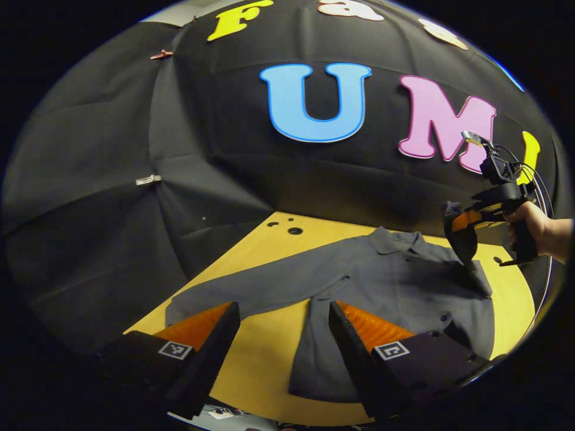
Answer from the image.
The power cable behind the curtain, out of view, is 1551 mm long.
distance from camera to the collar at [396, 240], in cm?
57.8 centimeters

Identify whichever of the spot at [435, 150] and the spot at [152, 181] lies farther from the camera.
the spot at [152, 181]

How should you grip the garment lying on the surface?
Pinch a single edge of the fabric gently and lift it slowly so it doesn't bunch up.

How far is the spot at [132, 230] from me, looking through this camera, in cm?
53.4 centimeters

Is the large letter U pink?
No, the letter U is blue.

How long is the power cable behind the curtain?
1551 mm

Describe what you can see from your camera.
A dark grey long-sleeved garment is spread out on a yellow surface, with black fabric hung behind it and large colourful letters on the fabric. My two gripper fingers with orange inner parts reach in from the bottom. On the right, a person's hand holds another gripper-like device over the garment.

